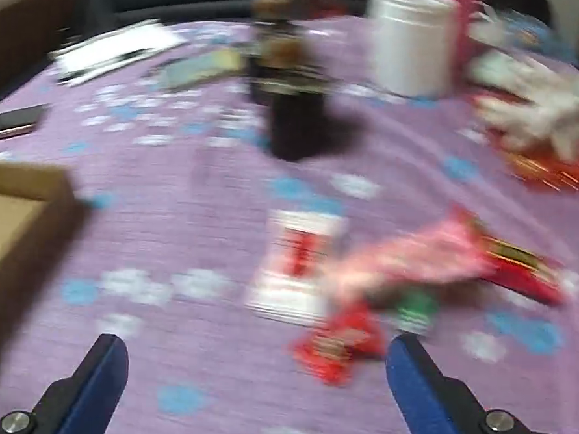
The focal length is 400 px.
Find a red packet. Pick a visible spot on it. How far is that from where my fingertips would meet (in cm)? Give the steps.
Where the fingertips would meet: at (261, 340), depth ≈ 12.9 cm
Red packet: at (336, 343), depth ≈ 18.6 cm
Forward = object depth − fingertip depth = 18.6 − 12.9 = 5.7 cm
Right of the fingertips ≈ 3.7 cm
Down from the fingertips ≈ 1.8 cm
Straight-line distance = √(forward² + right² + down²) = √(5.7² + 3.7² + 1.8²) = 7.0 cm
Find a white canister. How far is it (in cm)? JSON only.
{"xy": [411, 41], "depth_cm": 33.8}
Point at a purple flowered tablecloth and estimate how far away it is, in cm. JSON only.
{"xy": [196, 197], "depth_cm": 29.2}
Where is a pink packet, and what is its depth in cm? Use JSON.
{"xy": [411, 258], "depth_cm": 19.2}
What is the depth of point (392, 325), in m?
0.20
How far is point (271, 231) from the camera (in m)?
0.26
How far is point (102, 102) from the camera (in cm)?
45.0
